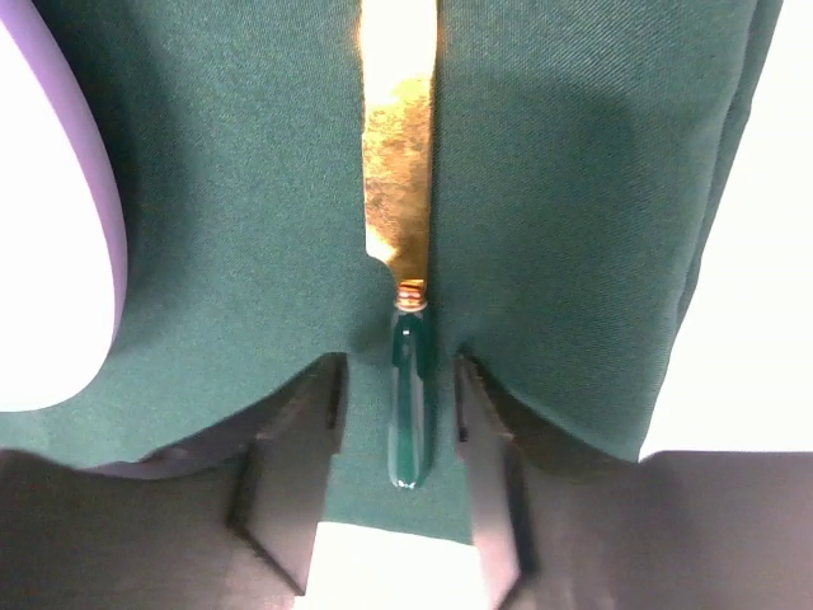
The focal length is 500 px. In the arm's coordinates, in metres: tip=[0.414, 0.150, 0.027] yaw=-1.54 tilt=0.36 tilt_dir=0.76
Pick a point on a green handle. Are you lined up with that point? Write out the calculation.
Green handle: pixel (410, 342)
Spot straight below the gripper: (398, 365)
Error right in the picture ~ 0.004 m
Error up in the picture ~ 0.012 m
Picture right, in the arm's axes = (cos(yaw), sin(yaw)) = (cos(-1.54), sin(-1.54)) = (0.031, -1.000)
Picture up, in the arm's axes = (-sin(yaw), cos(yaw)) = (1.000, 0.031)
Move = error right * picture right + error up * picture up = 0.004 * (0.031, -1.000) + 0.012 * (1.000, 0.031) = (0.012, -0.004) m
Target = tip + move = (0.414, 0.150) + (0.012, -0.004) = (0.426, 0.146) m
Length of the move = sqrt(0.012**2 + (-0.004)**2) = 0.013 m
Lined up (within 0.02 m)? 0.013 < 0.02, so yes
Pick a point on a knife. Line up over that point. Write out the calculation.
Knife: pixel (399, 28)
Spot straight below the gripper: (398, 365)
Error right in the picture ~ 0.002 m
Error up in the picture ~ 0.089 m
Picture right, in the arm's axes = (cos(yaw), sin(yaw)) = (cos(-1.54), sin(-1.54)) = (0.031, -1.000)
Picture up, in the arm's axes = (-sin(yaw), cos(yaw)) = (1.000, 0.031)
Move = error right * picture right + error up * picture up = 0.002 * (0.031, -1.000) + 0.089 * (1.000, 0.031) = (0.089, 0.001) m
Target = tip + move = (0.414, 0.150) + (0.089, 0.001) = (0.503, 0.151) m
Length of the move = sqrt(0.089**2 + 0.001**2) = 0.089 m
Lined up already (within 0.02 m)? 0.089 >= 0.02, so no
